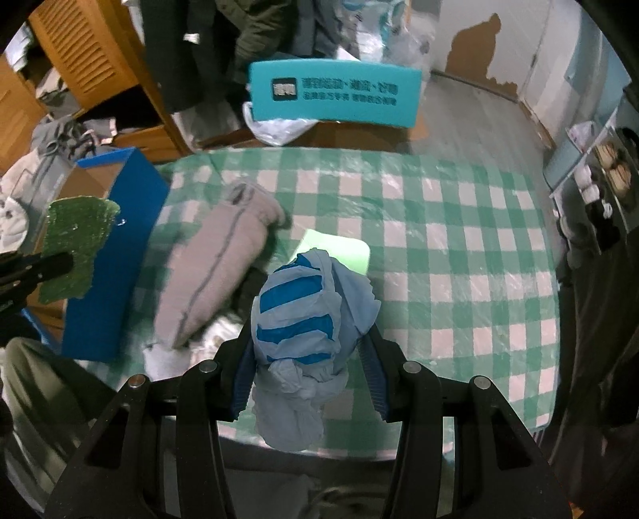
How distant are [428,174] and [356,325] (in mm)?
306

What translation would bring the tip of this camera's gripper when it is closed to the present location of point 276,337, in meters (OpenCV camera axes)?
(-0.013, -0.008, -0.043)

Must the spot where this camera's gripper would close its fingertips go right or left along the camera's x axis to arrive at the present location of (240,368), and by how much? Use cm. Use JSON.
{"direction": "left", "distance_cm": 2.5}

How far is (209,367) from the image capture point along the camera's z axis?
0.241 feet

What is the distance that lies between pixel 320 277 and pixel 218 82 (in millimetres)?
608

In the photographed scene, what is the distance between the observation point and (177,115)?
59.9cm

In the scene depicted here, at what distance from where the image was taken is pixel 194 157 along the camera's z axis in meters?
0.36

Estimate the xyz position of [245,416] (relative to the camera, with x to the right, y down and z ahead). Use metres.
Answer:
(-0.069, 0.171, 0.222)

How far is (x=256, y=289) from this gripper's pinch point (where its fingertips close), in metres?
0.14

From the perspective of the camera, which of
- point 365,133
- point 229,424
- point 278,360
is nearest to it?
point 278,360

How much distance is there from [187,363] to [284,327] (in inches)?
7.88

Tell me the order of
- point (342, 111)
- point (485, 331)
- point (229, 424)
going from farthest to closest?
point (342, 111), point (485, 331), point (229, 424)

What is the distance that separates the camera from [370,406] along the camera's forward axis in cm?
22.2

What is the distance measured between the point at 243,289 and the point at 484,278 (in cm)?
30.3

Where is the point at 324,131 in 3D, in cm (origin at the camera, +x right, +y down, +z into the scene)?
(3.3, -27.9, 49.3)

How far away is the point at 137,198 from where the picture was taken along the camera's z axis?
29.1 cm

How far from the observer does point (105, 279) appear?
0.25m

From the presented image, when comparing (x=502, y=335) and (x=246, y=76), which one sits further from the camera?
(x=246, y=76)

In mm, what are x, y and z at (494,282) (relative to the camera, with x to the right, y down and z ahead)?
(249, 33, 262)

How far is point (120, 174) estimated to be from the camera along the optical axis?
24.5 centimetres

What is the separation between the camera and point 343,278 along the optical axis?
0.347ft

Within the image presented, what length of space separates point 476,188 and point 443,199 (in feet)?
0.22

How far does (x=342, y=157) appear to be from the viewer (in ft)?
1.09

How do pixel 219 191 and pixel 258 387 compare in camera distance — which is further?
pixel 219 191

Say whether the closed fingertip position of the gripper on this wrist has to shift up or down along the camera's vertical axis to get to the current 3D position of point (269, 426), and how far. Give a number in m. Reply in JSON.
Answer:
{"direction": "down", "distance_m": 0.036}

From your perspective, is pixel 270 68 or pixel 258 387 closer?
pixel 258 387

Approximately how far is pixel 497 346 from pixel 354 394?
19.4cm
